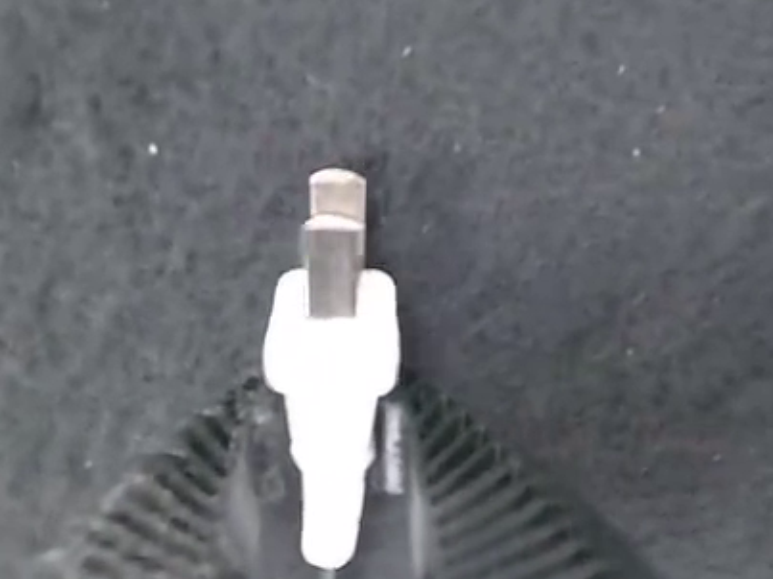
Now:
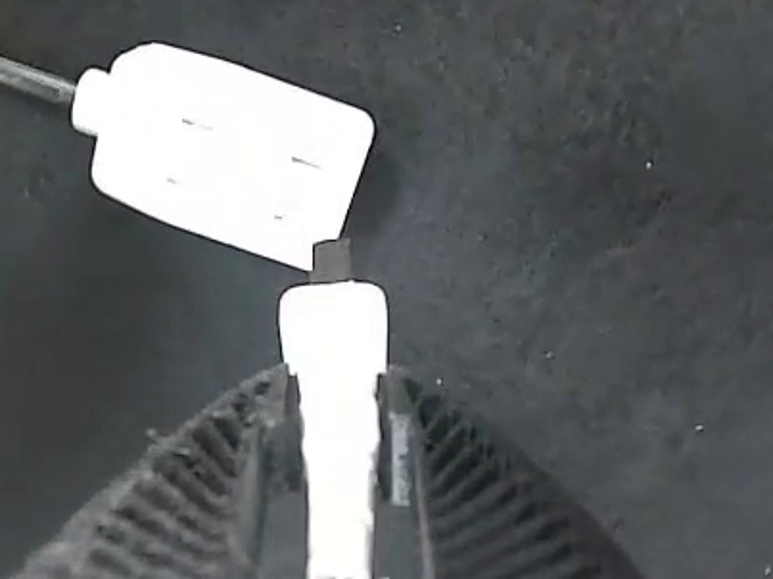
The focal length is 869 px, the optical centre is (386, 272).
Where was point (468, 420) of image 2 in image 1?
on the gripper
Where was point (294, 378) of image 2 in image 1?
moved
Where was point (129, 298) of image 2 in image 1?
out of view
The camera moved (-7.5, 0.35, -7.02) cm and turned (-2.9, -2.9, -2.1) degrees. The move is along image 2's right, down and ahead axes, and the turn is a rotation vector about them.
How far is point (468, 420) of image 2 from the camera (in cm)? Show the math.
Match in image 1: it moves with the camera, so can't triangulate
Estimated depth ≈ 11.7 cm
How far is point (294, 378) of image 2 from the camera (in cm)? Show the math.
Match in image 1: it moved, so can't triangulate
Estimated depth ≈ 12.8 cm
